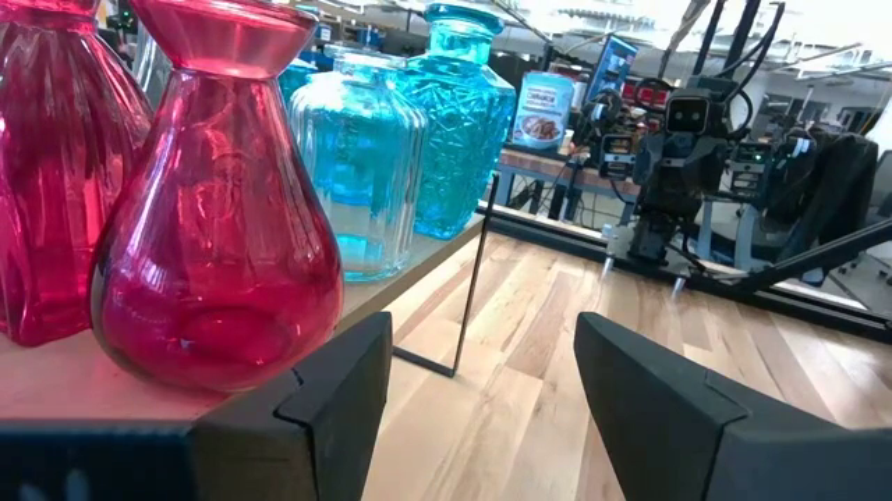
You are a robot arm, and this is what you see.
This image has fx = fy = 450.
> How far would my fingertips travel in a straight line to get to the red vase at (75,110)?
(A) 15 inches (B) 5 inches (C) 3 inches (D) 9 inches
B
